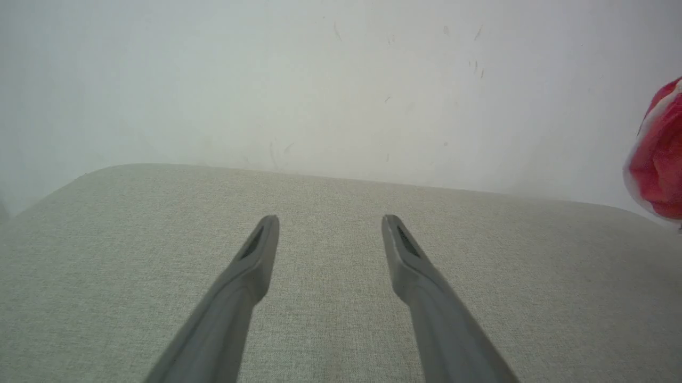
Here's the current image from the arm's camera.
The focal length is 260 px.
Along the viewing direction, how far away is the point at (270, 355)?
I'd say 18.5 centimeters.
I'd like the distance from the camera to the point at (193, 88).
The camera is 52.2 centimeters from the point at (193, 88).
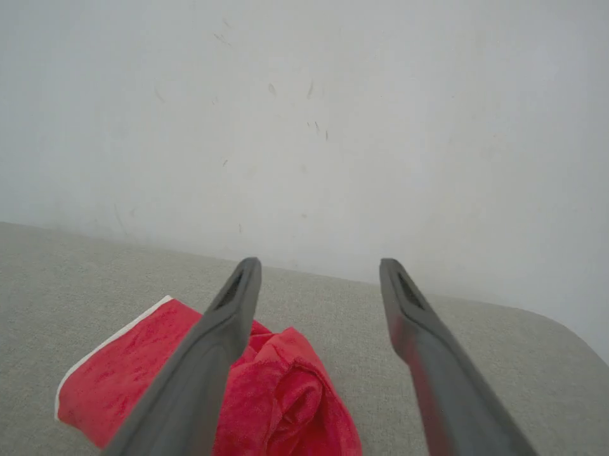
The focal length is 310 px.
Along the viewing direction, how far away is the point at (174, 203)?
I'd say 65.1 centimeters.
I'd like the distance from the camera to the point at (49, 77).
The camera is 61.3 centimeters from the point at (49, 77).
